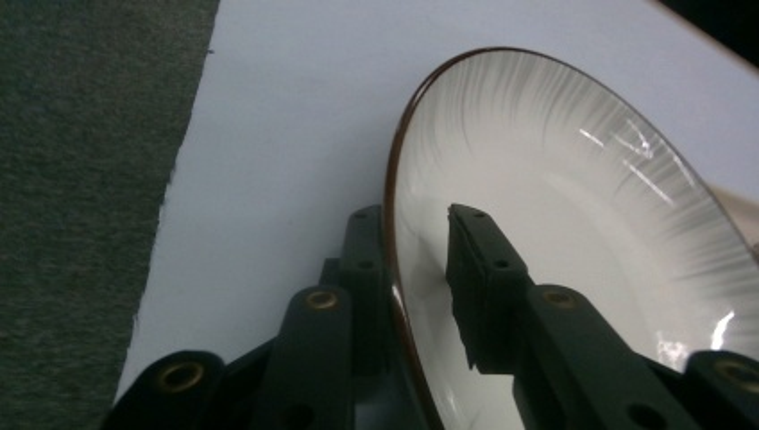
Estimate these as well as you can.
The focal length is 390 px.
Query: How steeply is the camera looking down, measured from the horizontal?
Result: 53°
